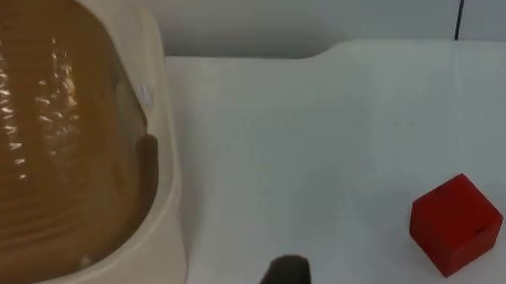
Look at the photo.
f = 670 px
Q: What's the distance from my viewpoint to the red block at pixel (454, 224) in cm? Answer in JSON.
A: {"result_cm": 51.1}
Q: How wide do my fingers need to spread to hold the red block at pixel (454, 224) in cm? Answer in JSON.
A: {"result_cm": 6.8}
